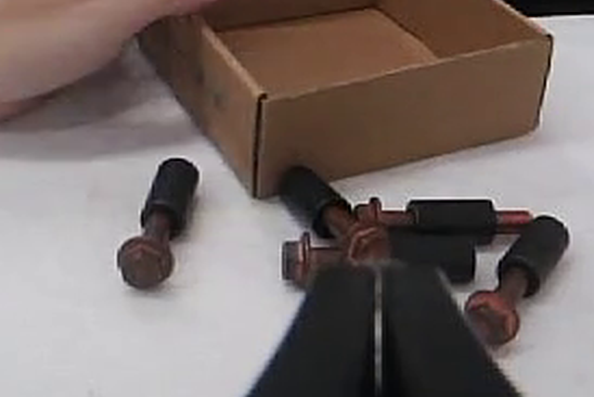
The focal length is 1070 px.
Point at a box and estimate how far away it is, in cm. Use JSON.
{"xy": [352, 57], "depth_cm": 53.7}
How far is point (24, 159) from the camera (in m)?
0.447
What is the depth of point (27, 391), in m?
0.335
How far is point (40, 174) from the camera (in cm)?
43.7
